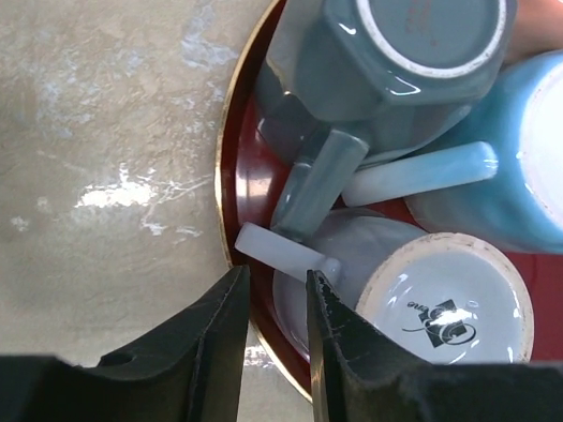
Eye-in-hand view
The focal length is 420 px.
Prompt: Relative to the camera, is the point at <255, 156> nearer than the point at <542, 133>?
A: No
B: Yes
Response: A

Prompt: Relative to the camera, is the point at <396, 232> nearer than the point at <477, 302>?
A: Yes
B: No
Response: B

Prompt: Relative to the camera, is the point at <188, 12> nearer than the point at <347, 95>?
A: No
B: Yes
Response: A

Prompt: Estimate the true distance between the point at <105, 378> and the point at <396, 232>.
A: 19.7 centimeters
B: 13.3 centimeters
Response: B

Prompt: In three-dimensional space, how far apart are the point at <477, 302> and the point at <255, 156>?
A: 12.8 centimeters
B: 28.4 centimeters
C: 19.1 centimeters
Response: A

Prompt: Compute the depth of the point at <105, 378> in camera coordinates.
A: 7.2 centimeters
B: 4.0 centimeters
C: 13.0 centimeters
D: 2.2 centimeters
Response: B

Prompt: Find the real distance, not the image one, between the point at <347, 95> and the point at <188, 12>.
A: 6.8 centimeters
B: 13.2 centimeters
Response: B

